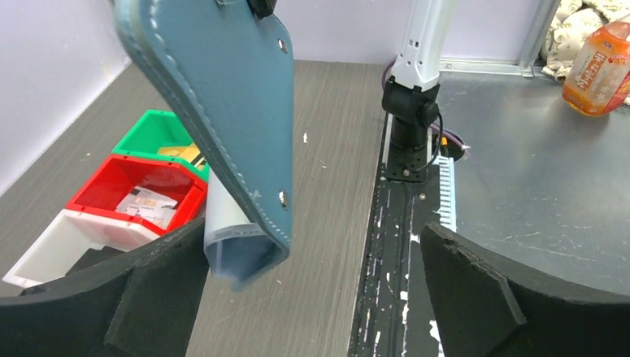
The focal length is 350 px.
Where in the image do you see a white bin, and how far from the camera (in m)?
(52, 250), 0.525 m

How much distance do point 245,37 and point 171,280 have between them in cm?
7.7

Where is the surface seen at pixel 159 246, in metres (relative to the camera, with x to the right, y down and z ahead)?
(-0.048, 0.021, 0.108)

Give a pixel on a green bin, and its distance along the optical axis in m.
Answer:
[158,132], 0.703 m

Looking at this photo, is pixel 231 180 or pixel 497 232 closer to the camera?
pixel 231 180

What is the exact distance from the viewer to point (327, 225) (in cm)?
57.3

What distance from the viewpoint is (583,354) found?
0.057 metres

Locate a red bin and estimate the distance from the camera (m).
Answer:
(110, 176), 0.612 m

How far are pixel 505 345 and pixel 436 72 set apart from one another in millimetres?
517

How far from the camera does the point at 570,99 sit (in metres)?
0.698

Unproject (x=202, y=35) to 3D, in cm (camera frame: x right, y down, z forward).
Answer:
(-2.5, -3.1, 7.8)

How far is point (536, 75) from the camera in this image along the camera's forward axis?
0.782m

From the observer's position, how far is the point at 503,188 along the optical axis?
23.20 inches

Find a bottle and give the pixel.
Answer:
(610, 54)

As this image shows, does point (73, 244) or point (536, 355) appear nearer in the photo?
point (536, 355)

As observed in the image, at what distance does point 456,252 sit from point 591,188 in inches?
24.69

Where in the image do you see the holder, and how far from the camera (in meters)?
[219, 98], 0.081 meters

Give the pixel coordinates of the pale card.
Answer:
(222, 206)

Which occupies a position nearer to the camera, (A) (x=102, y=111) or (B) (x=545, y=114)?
(B) (x=545, y=114)

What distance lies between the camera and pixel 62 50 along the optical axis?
0.799m

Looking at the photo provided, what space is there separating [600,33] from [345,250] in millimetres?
591

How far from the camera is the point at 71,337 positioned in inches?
2.60

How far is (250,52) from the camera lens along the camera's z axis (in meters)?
0.105
